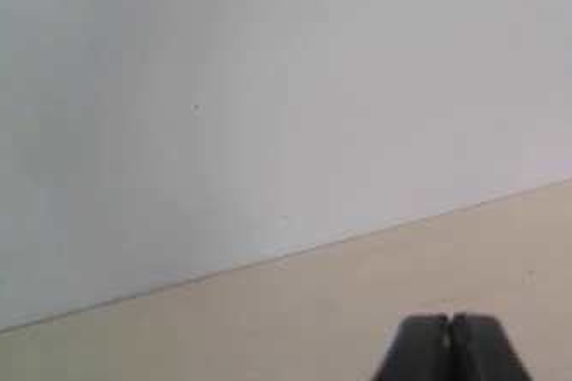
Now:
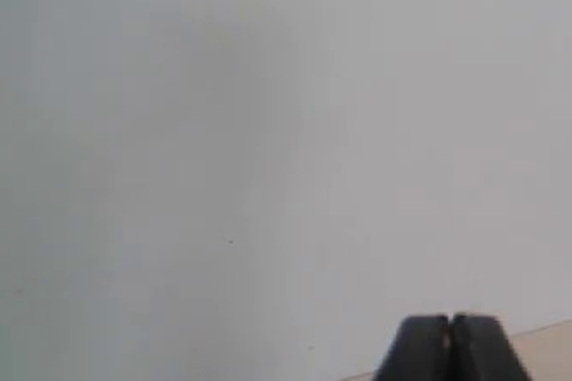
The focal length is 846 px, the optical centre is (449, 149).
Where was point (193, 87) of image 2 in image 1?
out of view
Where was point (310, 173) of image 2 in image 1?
[278, 32]
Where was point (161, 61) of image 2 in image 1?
out of view
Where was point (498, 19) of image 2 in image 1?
out of view
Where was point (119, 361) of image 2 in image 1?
[84, 230]
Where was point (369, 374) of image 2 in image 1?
[348, 240]
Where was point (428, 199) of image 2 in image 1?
[405, 60]
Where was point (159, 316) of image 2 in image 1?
[123, 184]
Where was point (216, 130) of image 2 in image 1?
out of view
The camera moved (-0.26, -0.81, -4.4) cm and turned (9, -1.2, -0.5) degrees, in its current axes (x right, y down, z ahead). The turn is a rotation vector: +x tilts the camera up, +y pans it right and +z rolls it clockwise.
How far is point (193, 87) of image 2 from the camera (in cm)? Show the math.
In image 1: out of view, so can't triangulate
Depth ~ 69.3 cm
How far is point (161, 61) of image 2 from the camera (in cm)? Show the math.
In image 1: out of view, so can't triangulate
Depth ~ 67.2 cm
